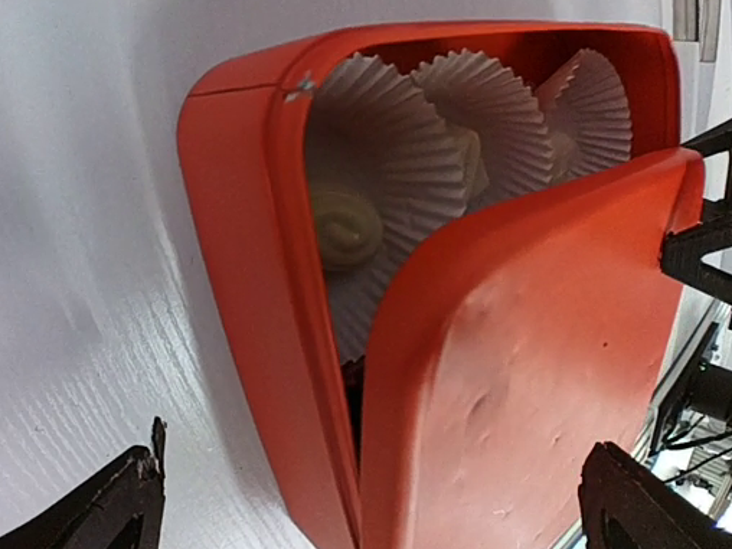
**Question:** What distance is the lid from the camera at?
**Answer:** roughly 109mm

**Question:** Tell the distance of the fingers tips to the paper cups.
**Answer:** roughly 87mm

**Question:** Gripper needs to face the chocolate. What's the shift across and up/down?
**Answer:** left 7mm, up 30mm

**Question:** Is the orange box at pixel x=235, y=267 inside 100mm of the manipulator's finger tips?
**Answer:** yes

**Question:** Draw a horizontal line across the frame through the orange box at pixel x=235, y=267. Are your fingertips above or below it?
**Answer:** below

